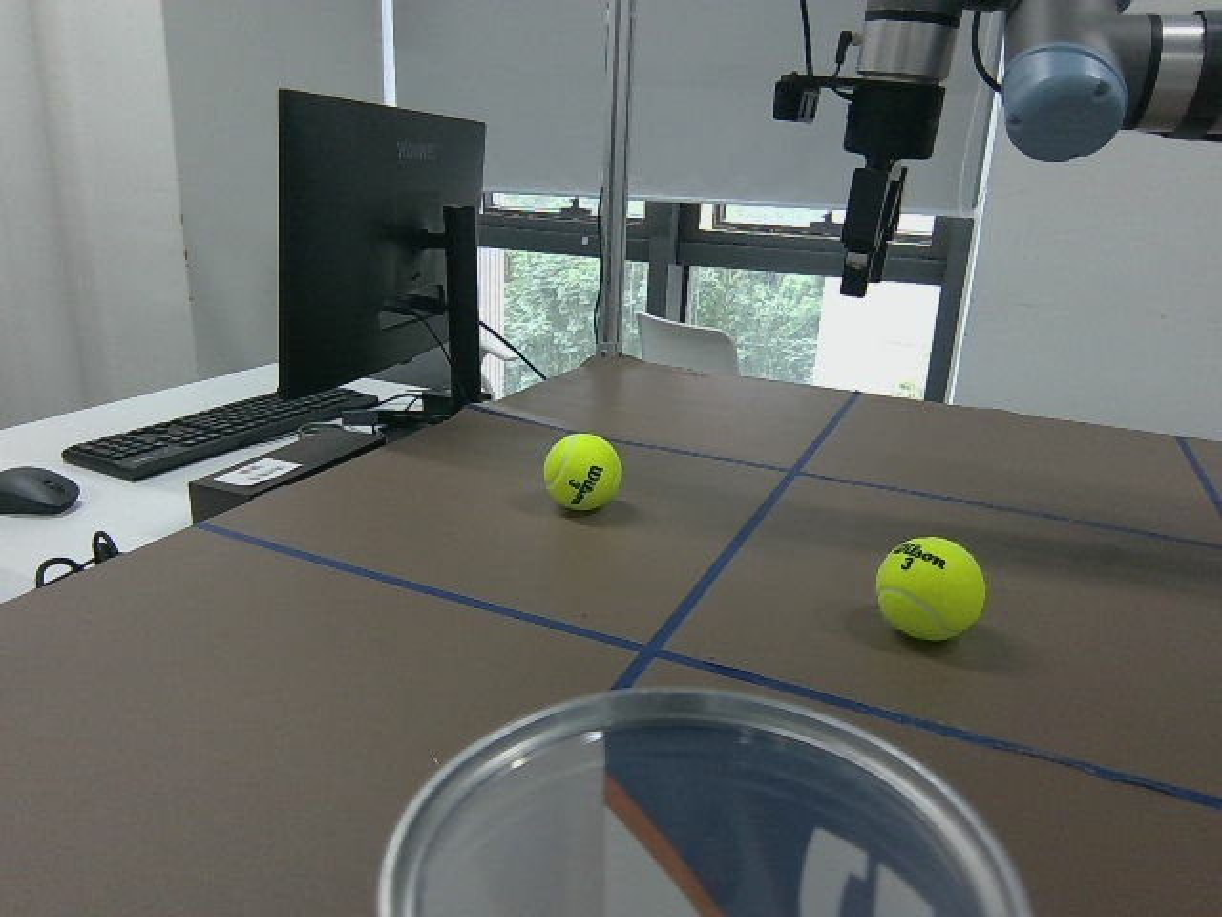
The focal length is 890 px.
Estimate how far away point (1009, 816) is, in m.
0.435
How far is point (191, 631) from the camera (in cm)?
56.0
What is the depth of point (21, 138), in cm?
205.0
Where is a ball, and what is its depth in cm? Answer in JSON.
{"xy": [930, 581], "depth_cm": 56.4}
